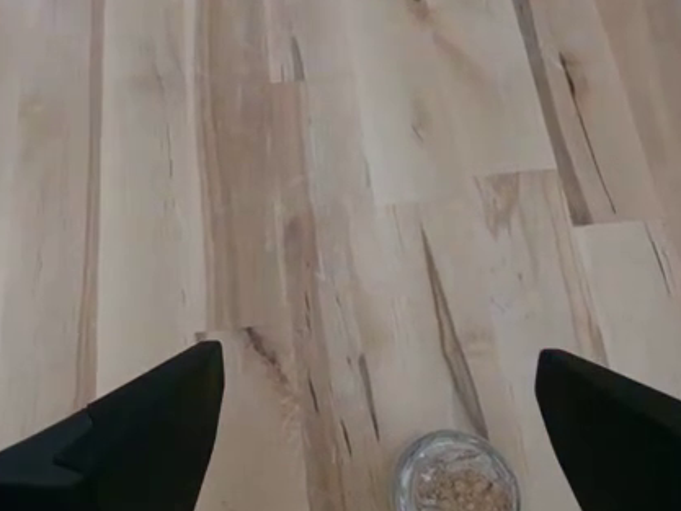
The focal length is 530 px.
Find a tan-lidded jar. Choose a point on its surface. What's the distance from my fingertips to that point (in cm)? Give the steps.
Where the fingertips would meet: pixel (385, 369), depth ≈ 10.9 cm
Tan-lidded jar: pixel (458, 495), depth ≈ 15.9 cm
Forward = object depth - fingertip depth = 15.9 - 10.9 = 5.0 cm
Right of the fingertips ≈ 2.7 cm
Down from the fingertips ≈ 4.7 cm
Straight-line distance = √(forward² + right² + down²) = √(5.0² + 2.7² + 4.7²) = 7.4 cm
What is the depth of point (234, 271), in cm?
24.5
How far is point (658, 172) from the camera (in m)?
0.254
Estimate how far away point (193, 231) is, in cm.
25.1
